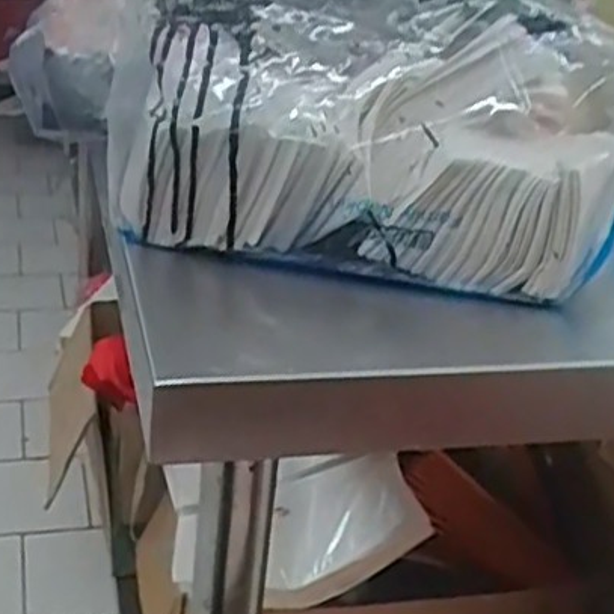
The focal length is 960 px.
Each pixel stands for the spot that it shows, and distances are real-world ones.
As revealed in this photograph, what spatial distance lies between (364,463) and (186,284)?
21.90 inches

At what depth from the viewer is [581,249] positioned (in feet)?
1.562

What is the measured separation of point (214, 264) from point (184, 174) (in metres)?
0.049

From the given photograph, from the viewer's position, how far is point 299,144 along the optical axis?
470 mm

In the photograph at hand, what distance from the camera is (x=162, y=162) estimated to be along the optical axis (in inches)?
18.95

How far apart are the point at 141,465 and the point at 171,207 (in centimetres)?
66.4

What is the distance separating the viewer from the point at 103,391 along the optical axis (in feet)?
3.748

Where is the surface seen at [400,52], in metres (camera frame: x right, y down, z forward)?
(0.047, -0.128, 0.480)

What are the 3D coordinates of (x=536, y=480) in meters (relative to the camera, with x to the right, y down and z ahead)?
(0.237, 0.179, 1.014)

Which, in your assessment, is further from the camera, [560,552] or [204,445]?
[560,552]

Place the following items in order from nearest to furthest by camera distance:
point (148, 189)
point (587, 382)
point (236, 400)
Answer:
point (236, 400) < point (587, 382) < point (148, 189)

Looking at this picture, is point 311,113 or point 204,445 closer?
point 204,445

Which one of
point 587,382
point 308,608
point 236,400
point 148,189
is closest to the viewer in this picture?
point 236,400

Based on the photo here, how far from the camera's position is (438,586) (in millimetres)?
981

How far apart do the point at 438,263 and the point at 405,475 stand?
1.863 feet

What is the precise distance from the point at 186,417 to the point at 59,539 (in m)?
1.221

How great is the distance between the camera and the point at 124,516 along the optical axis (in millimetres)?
1145

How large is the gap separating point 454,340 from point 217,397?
5.90 inches

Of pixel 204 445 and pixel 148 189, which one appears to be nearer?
pixel 204 445

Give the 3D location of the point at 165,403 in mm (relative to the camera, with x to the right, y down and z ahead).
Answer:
(-58, 39, 391)

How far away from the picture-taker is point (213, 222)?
49.3 centimetres

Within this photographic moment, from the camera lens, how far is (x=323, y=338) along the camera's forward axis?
0.496 meters

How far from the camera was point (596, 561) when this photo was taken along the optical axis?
3.268 ft
